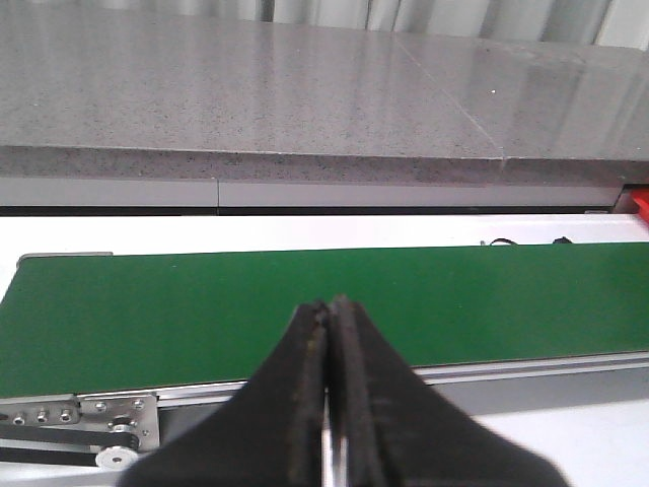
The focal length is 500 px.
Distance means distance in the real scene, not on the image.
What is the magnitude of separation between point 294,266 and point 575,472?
0.290 m

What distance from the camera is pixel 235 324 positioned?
0.406 m

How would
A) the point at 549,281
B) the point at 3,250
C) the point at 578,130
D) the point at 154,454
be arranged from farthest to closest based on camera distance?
the point at 578,130
the point at 3,250
the point at 549,281
the point at 154,454

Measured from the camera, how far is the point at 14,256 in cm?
54.8

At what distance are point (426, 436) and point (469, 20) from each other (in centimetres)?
133.7

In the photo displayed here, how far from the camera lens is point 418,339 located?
412 mm

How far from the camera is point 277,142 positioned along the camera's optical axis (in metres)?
0.631

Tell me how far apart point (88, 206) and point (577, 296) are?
1.842ft

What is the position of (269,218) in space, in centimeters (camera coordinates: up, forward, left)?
(0.3, 65.7, 7.4)

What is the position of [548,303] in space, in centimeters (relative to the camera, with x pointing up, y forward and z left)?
(-7.7, 46.4, -20.6)

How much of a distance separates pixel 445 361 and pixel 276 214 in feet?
1.122

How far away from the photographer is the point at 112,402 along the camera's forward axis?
1.134 feet

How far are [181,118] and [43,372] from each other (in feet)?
1.285

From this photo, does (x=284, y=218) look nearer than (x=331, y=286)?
No

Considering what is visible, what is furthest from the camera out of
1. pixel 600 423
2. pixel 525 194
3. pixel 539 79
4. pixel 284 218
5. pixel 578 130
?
pixel 539 79

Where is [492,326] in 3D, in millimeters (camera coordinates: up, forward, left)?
(-91, 433, -145)

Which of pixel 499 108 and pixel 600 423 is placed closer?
pixel 600 423

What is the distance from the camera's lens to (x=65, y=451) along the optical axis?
1.129 ft

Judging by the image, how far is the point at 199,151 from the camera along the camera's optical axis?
0.592 meters

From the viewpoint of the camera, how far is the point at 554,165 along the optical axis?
2.235ft

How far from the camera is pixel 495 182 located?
0.683 m

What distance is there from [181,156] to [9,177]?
194mm

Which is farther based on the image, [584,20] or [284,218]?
[584,20]
